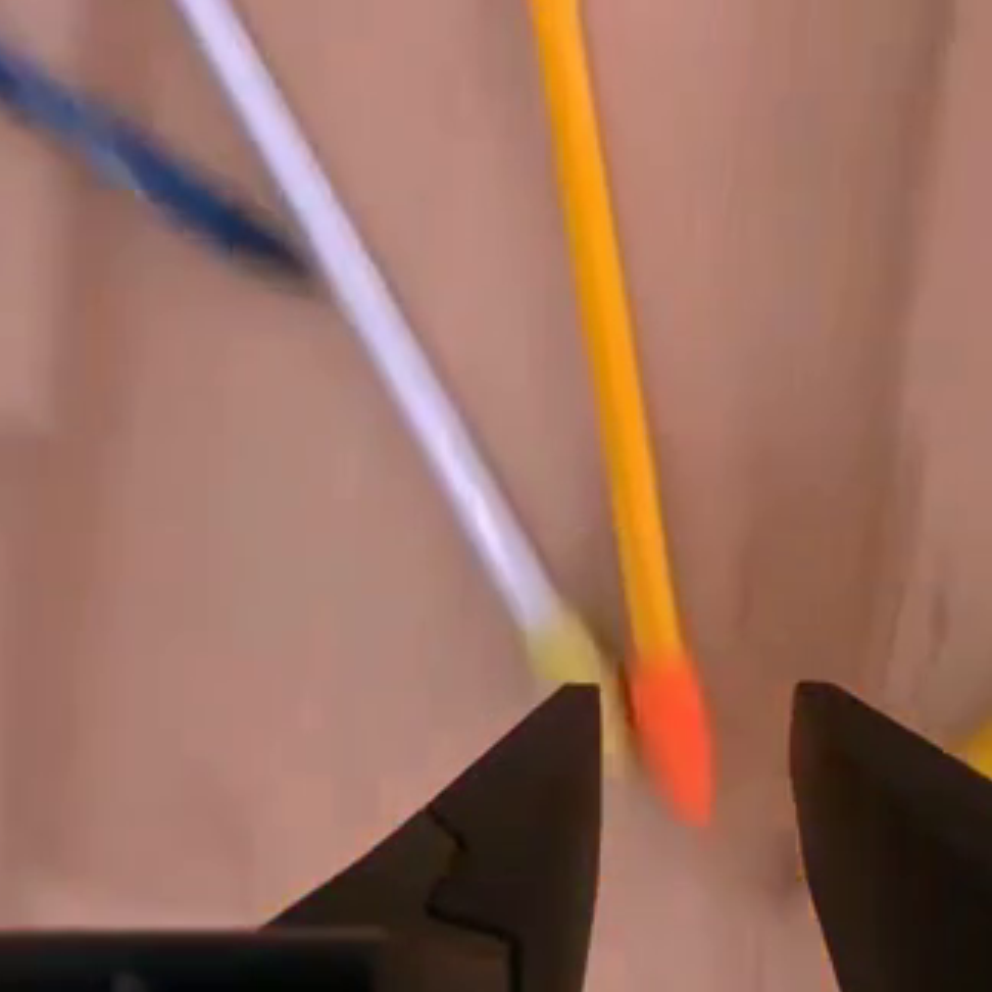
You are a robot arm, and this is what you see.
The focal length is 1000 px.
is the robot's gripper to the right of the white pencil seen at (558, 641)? yes
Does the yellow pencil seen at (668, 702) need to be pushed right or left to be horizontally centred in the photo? left
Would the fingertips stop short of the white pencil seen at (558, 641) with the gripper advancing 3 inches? no
